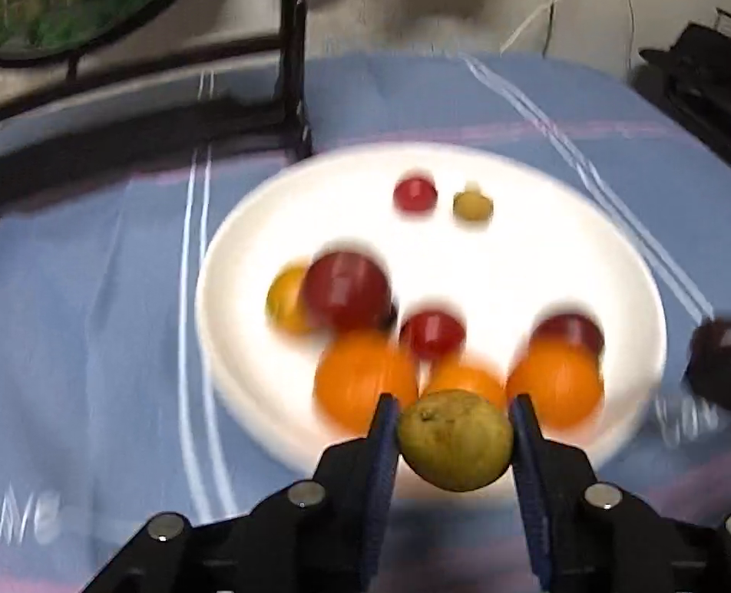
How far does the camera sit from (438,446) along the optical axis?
4.31 inches

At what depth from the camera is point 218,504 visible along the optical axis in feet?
0.611

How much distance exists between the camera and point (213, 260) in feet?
0.806

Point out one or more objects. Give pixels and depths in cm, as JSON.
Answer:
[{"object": "yellow-green fruit", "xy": [454, 440], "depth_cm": 10.8}, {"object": "white plate", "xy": [606, 229], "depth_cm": 27.1}]

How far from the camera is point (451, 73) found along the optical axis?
0.472 meters

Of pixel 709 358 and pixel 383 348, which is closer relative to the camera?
pixel 709 358

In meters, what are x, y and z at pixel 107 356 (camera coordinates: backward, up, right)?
(-0.231, -0.033, -0.143)

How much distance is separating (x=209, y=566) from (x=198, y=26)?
1005mm

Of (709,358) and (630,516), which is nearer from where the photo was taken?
(630,516)

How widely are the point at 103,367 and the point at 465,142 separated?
0.316m

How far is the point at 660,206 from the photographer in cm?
32.3

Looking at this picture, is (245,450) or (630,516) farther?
(245,450)

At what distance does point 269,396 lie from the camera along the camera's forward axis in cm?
20.4

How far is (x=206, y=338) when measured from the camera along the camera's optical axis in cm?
20.9

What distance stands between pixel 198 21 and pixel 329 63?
0.531 meters

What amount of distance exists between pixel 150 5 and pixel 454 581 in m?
0.373

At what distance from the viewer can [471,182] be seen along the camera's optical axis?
1.046 feet

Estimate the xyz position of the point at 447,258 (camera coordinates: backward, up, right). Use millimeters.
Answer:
(-287, 23, 50)
